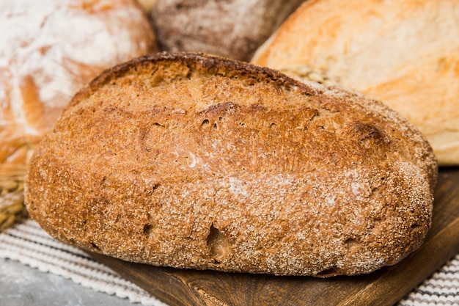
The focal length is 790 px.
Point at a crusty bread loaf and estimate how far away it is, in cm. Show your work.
Location: (230, 170)
Edges: (34, 155), (432, 188)
Size in pixels = sqrt((432 - 34)^2 + (188 - 155)^2) = 399 px
True size ≈ 24.0 cm
Distance = focal length * true size / size in pixels = 790 * 24.0 / 399 = 47.5 cm
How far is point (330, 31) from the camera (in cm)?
61.0
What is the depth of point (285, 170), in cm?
46.2
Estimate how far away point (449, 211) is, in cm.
53.6
